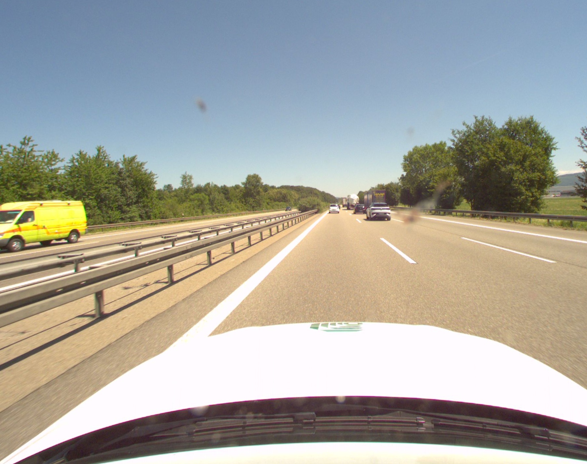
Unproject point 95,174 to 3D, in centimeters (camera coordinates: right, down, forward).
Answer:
(-2083, -617, 3693)

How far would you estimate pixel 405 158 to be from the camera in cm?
6723

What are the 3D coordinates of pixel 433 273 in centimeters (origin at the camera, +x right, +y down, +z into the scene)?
(299, 88, 665)

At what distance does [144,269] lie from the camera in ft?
18.1

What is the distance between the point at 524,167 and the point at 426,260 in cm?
2849

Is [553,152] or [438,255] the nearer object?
[438,255]

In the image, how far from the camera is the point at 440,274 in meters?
6.61

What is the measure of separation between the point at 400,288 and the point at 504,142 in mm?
32583

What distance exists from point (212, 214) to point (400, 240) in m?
58.9

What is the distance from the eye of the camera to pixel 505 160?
2971 cm

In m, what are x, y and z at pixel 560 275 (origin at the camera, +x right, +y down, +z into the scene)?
(5.40, 0.88, 6.01)

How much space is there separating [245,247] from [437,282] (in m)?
7.66

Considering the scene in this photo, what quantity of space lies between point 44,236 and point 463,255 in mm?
21404

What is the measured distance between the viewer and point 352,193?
76.4 m

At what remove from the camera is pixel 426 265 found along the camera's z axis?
7.50 metres

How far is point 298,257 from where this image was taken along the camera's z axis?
9537 millimetres

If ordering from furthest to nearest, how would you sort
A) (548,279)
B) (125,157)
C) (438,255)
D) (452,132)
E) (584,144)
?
(125,157), (452,132), (584,144), (438,255), (548,279)

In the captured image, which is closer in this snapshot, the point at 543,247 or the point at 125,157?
the point at 543,247

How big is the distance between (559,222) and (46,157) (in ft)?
134

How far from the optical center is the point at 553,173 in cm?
2771

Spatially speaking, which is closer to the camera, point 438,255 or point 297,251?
point 438,255

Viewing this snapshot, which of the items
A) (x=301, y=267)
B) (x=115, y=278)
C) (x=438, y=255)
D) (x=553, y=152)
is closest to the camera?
(x=115, y=278)

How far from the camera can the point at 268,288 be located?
618cm
